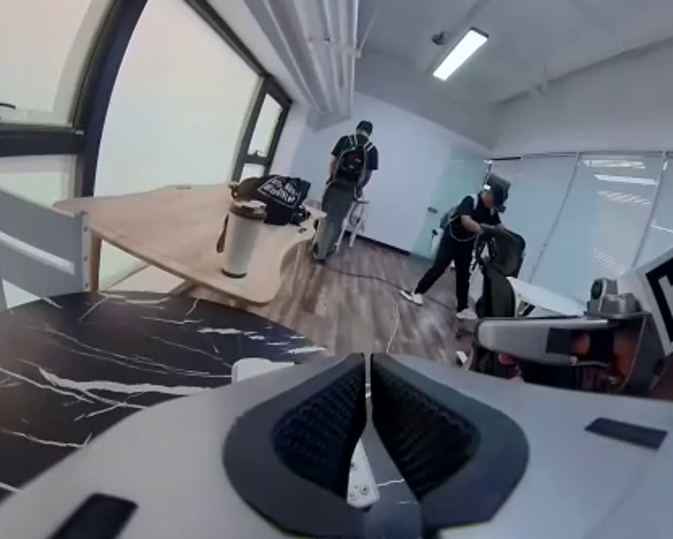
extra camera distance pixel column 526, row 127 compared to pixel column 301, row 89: 0.38 m.
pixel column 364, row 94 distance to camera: 3.52 m.
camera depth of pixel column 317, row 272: 2.72 m.
